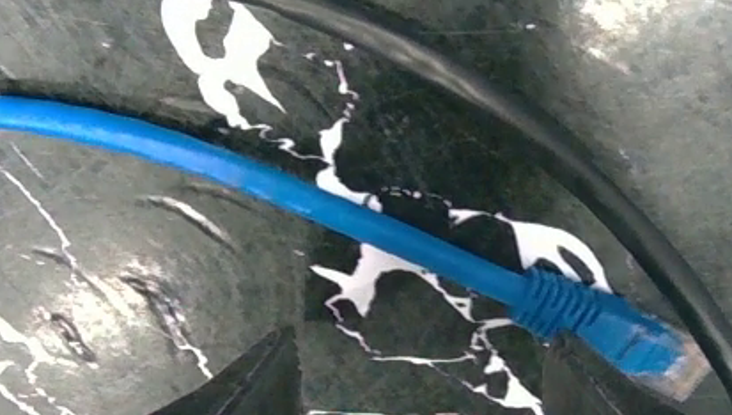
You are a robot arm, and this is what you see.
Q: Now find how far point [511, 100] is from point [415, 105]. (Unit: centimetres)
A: 2.0cm.
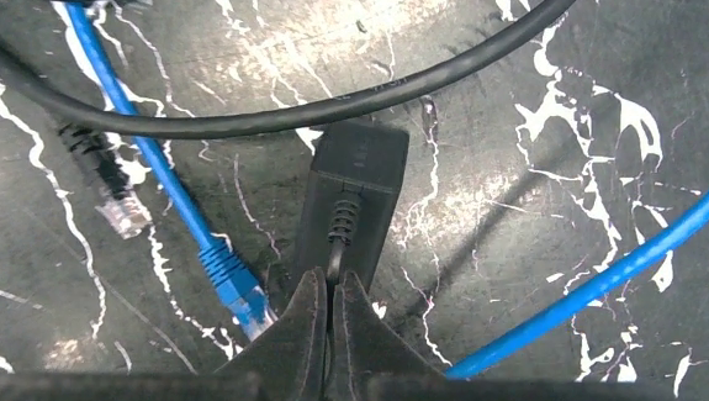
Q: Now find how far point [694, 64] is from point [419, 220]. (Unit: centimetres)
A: 11.7cm.
